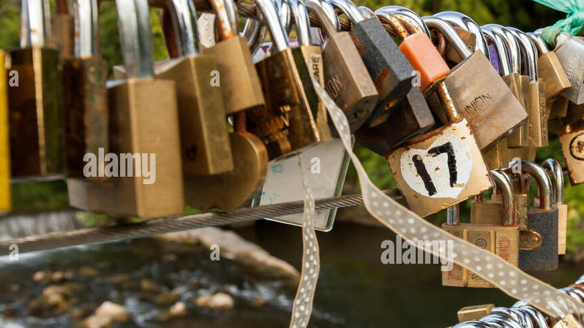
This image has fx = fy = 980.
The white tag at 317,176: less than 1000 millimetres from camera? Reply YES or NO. YES
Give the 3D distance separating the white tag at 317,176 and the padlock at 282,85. 77 millimetres
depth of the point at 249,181 480 millimetres
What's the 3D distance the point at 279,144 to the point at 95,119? 93 millimetres
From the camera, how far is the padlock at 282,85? 489 millimetres
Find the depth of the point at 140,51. 445 millimetres
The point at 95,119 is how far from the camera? 440 millimetres
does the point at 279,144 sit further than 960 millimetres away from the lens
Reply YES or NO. NO
